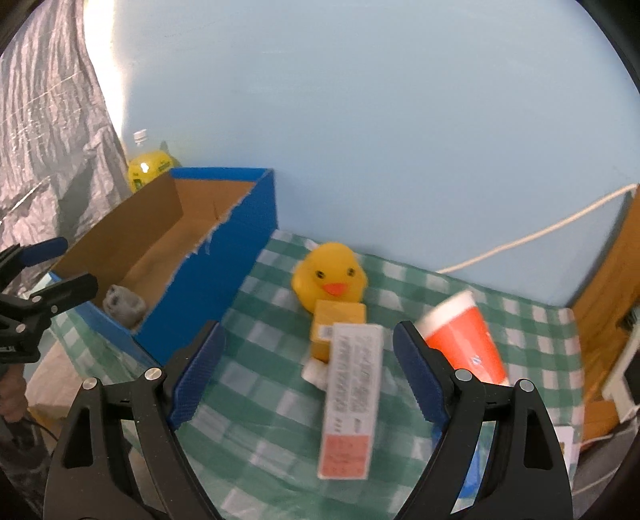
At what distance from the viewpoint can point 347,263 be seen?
0.834 ft

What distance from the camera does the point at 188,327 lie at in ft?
0.712

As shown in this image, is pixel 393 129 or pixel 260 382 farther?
pixel 393 129

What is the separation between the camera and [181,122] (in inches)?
14.45

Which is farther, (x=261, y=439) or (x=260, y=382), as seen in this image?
(x=260, y=382)

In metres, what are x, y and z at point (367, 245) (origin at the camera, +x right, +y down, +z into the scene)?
(0.086, -0.021, 0.380)

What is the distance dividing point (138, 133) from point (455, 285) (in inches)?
23.81

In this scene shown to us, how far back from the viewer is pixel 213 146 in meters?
0.377

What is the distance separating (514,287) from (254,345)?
0.403 metres

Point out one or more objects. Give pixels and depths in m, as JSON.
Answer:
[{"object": "rubber duck", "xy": [330, 276], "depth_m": 0.251}, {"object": "checked tabletop", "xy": [259, 400], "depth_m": 0.215}, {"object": "yellow box", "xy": [339, 313], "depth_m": 0.238}]

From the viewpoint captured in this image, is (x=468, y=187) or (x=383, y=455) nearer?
(x=383, y=455)

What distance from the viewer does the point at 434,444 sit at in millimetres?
169

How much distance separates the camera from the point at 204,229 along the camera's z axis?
42.8cm

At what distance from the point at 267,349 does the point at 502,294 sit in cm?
36.3

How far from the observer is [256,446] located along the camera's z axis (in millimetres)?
177

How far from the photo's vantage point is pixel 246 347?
0.261 m

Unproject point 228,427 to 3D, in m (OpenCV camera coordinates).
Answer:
(-0.081, 0.165, 0.189)

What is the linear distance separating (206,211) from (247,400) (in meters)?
0.355
